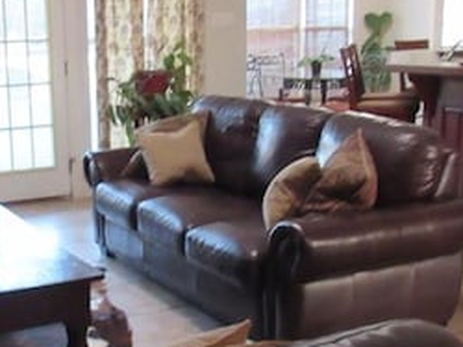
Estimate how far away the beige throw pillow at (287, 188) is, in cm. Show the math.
Edges: (316, 158), (265, 227)
Physical size ~ 36.1 cm
Size in pixels = sqrt((316 - 265)**2 + (227 - 158)**2) = 86 px
Focal length ~ 830 px
Distance = focal length * physical size / size in pixels = 830 * 36.1 / 86 = 348.4 cm
